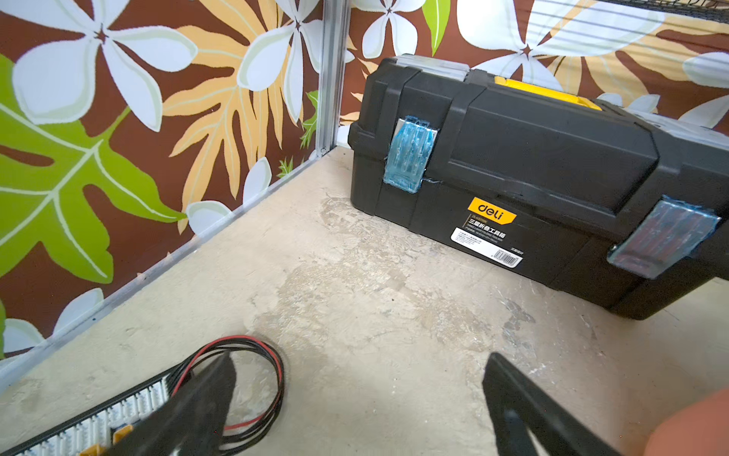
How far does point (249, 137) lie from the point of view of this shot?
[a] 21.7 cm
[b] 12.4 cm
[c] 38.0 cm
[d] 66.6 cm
c
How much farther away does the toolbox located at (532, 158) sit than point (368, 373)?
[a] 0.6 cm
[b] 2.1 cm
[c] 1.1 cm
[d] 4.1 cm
d
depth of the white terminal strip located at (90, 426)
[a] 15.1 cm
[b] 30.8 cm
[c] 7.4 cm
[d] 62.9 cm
a
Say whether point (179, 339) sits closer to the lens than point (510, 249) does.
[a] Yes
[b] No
a
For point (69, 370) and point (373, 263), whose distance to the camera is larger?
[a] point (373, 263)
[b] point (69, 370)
a
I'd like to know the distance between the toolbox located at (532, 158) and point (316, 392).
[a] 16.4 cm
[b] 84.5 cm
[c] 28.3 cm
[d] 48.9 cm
c
